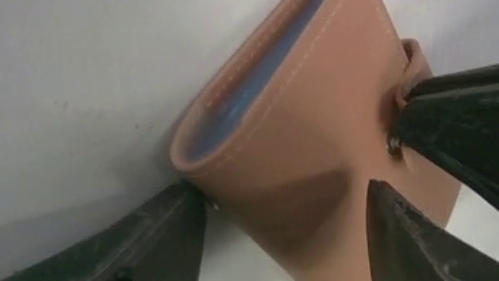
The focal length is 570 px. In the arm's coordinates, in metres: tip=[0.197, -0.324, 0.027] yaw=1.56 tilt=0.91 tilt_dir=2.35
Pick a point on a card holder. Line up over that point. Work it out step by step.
Card holder: pixel (283, 140)
Where the gripper would land: (278, 183)
Gap right in the picture ≈ -0.001 m
Gap up in the picture ≈ 0.013 m
Picture right, in the arm's axes = (cos(yaw), sin(yaw)) = (cos(1.56), sin(1.56)) = (0.011, 1.000)
Picture up, in the arm's axes = (-sin(yaw), cos(yaw)) = (-1.000, 0.011)
Move = gap right × picture right + gap up × picture up = -0.001 × (0.011, 1.000) + 0.013 × (-1.000, 0.011) = (-0.013, -0.001) m
New position = tip + move = (0.197, -0.324) + (-0.013, -0.001) = (0.184, -0.325) m
Distance to move = √((-0.013)² + (-0.001)²) = 0.013 m
Lined up before moving (within 0.02 m)? 0.013 < 0.02, so yes
